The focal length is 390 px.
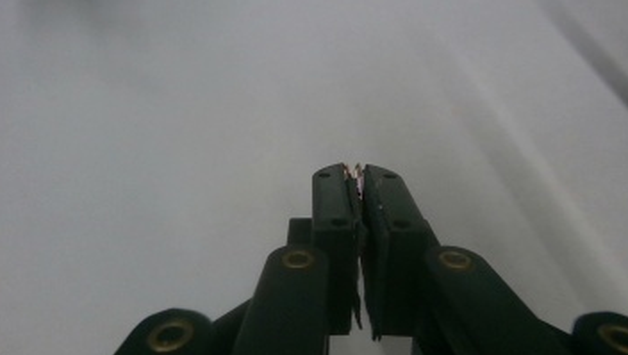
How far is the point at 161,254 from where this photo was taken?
0.470ft

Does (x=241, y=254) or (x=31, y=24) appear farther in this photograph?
(x=31, y=24)

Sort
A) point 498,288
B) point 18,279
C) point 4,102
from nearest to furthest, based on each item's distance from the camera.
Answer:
point 498,288 < point 18,279 < point 4,102

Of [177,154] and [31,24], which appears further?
[31,24]

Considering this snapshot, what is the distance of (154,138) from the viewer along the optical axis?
165 millimetres

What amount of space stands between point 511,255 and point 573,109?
0.245ft

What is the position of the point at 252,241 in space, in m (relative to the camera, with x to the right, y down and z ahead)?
(-0.023, 0.024, 0.145)

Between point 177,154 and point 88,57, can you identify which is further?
point 88,57

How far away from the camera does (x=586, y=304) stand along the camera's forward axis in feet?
0.43

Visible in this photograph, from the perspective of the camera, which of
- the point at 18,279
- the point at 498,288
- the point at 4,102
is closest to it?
the point at 498,288

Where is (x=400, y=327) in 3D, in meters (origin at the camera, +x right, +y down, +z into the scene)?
(0.017, 0.030, 0.077)

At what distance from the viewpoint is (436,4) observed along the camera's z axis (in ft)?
0.63

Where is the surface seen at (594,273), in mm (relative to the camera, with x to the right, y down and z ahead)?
(100, 34, 136)

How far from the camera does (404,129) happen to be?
163 millimetres

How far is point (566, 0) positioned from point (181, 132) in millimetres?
198

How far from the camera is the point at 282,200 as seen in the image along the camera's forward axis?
0.496 ft

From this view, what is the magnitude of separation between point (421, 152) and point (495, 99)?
4.4 cm

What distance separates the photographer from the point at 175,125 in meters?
0.17

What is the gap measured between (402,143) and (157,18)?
0.14 meters

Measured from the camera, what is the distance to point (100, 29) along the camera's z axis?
19.1 centimetres

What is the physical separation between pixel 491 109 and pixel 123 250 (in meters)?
0.16

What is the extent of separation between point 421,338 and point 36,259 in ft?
0.47

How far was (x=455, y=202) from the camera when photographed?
5.86 inches
